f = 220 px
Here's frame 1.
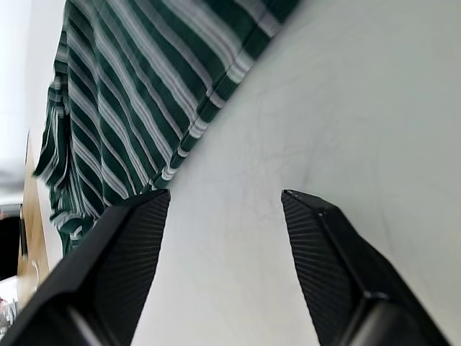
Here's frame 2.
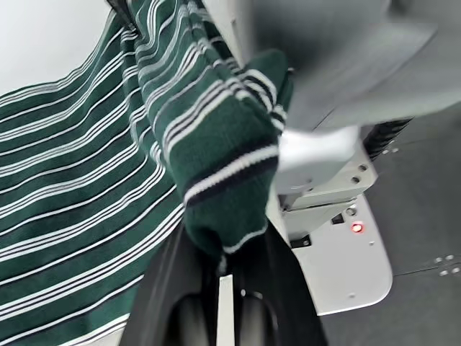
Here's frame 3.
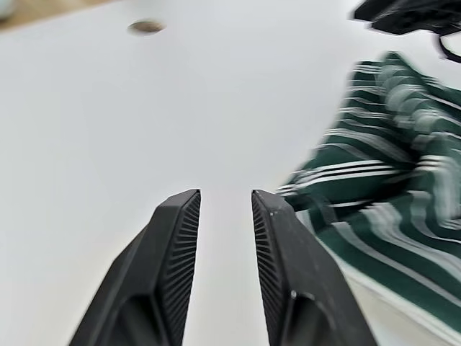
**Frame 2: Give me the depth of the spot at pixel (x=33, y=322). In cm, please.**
15.3 centimeters

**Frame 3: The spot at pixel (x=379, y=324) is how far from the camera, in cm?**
11.9 centimeters

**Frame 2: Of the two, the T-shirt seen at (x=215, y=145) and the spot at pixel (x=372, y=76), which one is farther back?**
The spot at pixel (x=372, y=76)

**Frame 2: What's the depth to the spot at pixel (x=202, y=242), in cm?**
6.0 centimeters

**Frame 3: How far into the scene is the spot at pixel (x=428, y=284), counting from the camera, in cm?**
13.0 centimeters

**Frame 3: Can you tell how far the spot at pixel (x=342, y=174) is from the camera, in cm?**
17.6 centimeters

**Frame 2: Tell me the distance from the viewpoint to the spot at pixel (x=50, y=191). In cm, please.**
19.3 centimeters

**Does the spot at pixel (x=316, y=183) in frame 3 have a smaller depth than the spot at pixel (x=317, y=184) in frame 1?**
No

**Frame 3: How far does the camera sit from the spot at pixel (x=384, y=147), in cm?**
19.5 centimeters

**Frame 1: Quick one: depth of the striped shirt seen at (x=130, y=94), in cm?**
17.2 centimeters

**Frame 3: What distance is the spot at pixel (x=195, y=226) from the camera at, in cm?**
8.0 centimeters

